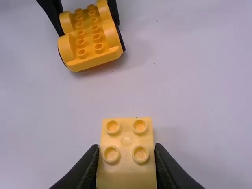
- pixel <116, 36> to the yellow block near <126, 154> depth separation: 49mm
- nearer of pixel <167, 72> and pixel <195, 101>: pixel <195, 101>
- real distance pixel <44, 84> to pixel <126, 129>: 109mm
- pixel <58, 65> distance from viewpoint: 171mm
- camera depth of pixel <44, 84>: 158mm
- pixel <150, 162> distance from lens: 83mm
